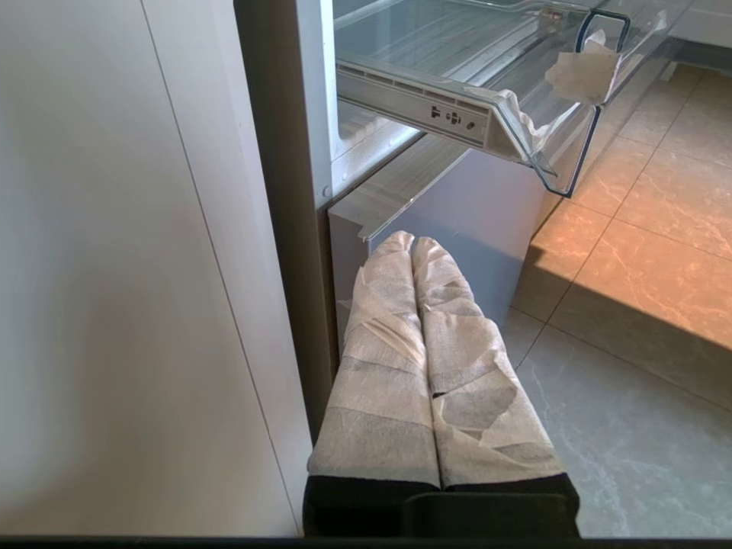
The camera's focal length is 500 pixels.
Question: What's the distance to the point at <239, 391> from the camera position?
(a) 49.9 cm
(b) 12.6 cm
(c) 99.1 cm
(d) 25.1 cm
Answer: a

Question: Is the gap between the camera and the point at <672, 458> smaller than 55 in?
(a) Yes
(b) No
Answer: a

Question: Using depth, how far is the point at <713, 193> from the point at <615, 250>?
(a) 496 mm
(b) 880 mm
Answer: a

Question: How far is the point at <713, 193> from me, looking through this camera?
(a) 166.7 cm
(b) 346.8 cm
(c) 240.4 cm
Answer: a

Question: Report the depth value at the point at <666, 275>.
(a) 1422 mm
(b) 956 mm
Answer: a

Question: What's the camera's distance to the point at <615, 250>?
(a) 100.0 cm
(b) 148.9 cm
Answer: b

